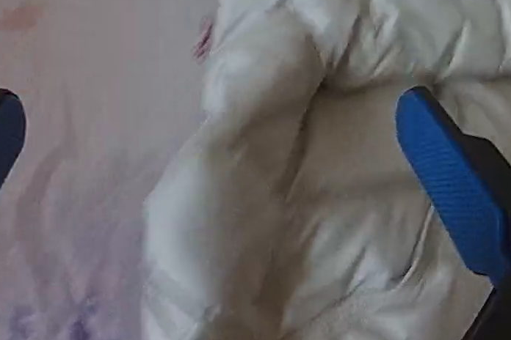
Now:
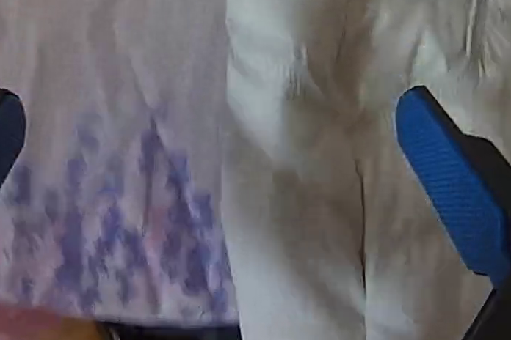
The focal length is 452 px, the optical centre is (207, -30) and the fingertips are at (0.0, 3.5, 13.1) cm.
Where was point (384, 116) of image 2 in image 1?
[308, 334]
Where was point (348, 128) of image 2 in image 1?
out of view
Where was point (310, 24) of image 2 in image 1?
[228, 277]
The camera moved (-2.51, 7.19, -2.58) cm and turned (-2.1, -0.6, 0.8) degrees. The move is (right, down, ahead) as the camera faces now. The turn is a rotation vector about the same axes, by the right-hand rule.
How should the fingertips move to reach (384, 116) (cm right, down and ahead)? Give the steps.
Match in image 1: (308, 334)
Lens distortion: too large to triangulate
Estimated depth: about 14.8 cm
Right of the camera: about 6.4 cm
Down from the camera: about 5.3 cm
From the fingertips = (right, down, depth) - fingertips = (6.4, 5.3, 14.8) - (0.0, 3.5, 13.1) = (6.4, 1.8, 1.7) cm
If I closed now, would that point be between the fingertips? no
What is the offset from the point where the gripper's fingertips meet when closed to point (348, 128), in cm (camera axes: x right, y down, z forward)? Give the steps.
Match in image 1: out of view, so can't triangulate
Estimated depth: about 14.0 cm
Right of the camera: about 4.7 cm
Down from the camera: about 5.3 cm
From the fingertips = (right, down, depth) - fingertips = (4.7, 5.3, 14.0) - (0.0, 3.5, 13.1) = (4.7, 1.8, 0.9) cm
If I closed now, would that point be between the fingertips? no
